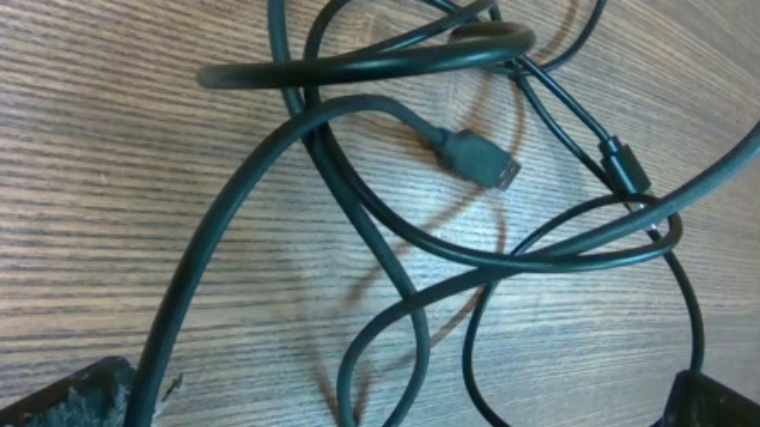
The remaining forward travel before the fingers are even with the small plug near (482, 163) is 10.7 centimeters.
I need to move sideways to line up with the small plug near (482, 163), and the move is 2.6 centimeters to the right.
